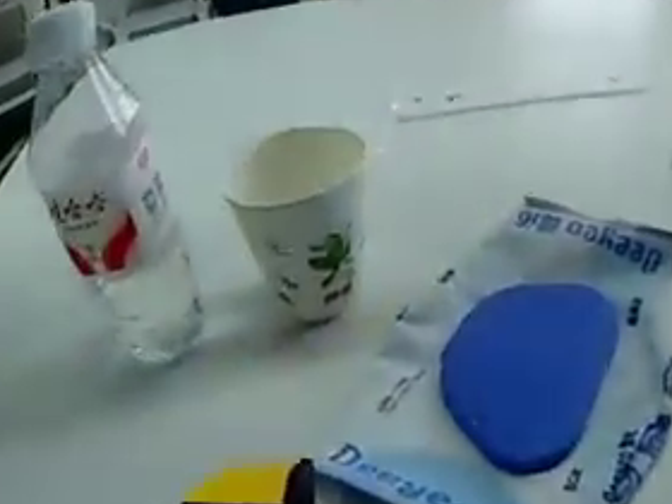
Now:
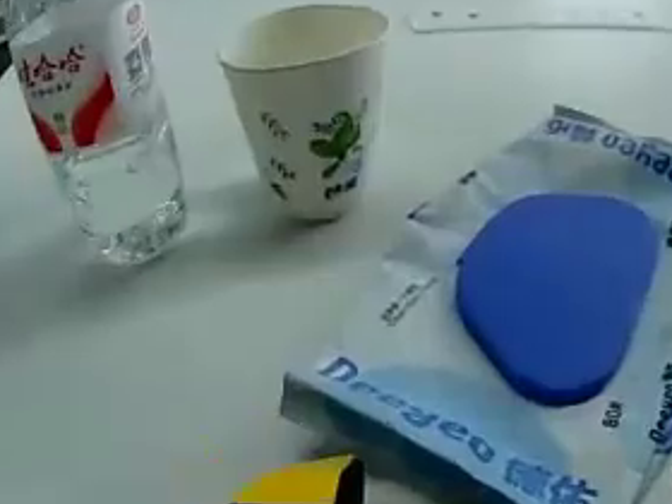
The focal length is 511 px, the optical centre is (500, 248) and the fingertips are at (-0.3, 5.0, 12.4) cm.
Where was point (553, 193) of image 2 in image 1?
[524, 283]
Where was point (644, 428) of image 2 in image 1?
[599, 490]
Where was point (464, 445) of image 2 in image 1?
out of view
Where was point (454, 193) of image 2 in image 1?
[436, 292]
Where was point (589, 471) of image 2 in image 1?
out of view
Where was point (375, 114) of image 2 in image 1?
[362, 222]
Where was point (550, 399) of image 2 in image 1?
[521, 469]
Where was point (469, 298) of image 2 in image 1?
[452, 386]
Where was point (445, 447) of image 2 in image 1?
out of view
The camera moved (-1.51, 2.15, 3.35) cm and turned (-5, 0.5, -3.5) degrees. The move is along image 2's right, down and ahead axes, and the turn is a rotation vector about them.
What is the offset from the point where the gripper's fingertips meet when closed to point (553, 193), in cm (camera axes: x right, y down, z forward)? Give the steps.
In image 1: (524, 283)
Lens distortion: small
With the camera's turn undone = (524, 283) rotated by (5, -0.5, 3.5) degrees = (519, 240)
Disparity in y = 240 − 193 = 47 px
Pixels from centre = 240 − 248 = -8 px
Depth = (focal length × move down − pixels from centre × move ahead) / disparity = (511 × 2.15 − (-8) × 3.35) / 47 = (1098.65 − (-26.8)) / 47 = 1125.45 / 47 = 23.9 cm
Right of the camera = (x − centre x) × depth / focal length = (553 − 500) × 23.9 / 511 = 2.5 cm
Down from the camera = (y − centre y) × depth / focal length = (193 − 248) × 23.9 / 511 = -2.6 cm
From the fingertips = (right, down, depth) − fingertips = (2.5, -2.6, 23.9) − (-0.3, 5.0, 12.4) = (2.8, -7.6, 11.5) cm
Between the fingers? no
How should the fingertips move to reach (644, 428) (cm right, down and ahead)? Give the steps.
In image 1: (599, 490)
Lens distortion: significant, but it mostly cancels in the depth
With the camera's turn undone = (599, 490) rotated by (5, -0.5, 3.5) degrees = (578, 442)
Disparity in x = 578 − 644 = -66 px
Pixels from centre = 578 − 500 = 78 px
Depth = (focal length × move right − pixels from centre × move ahead) / disparity = (511 × (-1.51) − 78 × 3.35) / (-66) = (-771.61 − 261.3) / (-66) = -1032.91 / (-66) = 15.7 cm
Right of the camera ≈ 4.7 cm
Down from the camera ≈ 5.9 cm
From the fingertips = (right, down, depth) − fingertips = (4.7, 5.9, 15.7) − (-0.3, 5.0, 12.4) = (5.0, 0.9, 3.3) cm
Between the fingers? no
